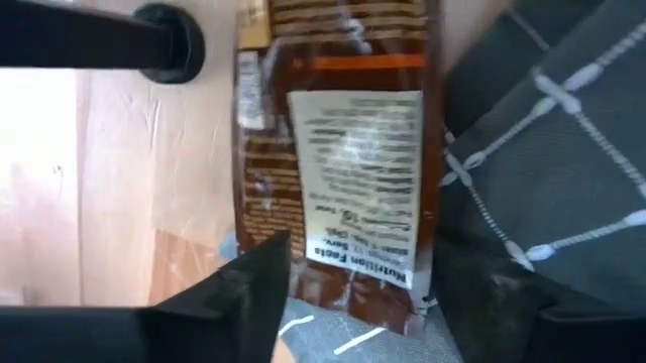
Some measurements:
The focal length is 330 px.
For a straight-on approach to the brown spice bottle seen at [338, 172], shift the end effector zero inches to the left and one inch up.
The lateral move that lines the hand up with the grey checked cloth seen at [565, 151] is two inches to the right.
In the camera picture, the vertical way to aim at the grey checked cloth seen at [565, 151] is up.
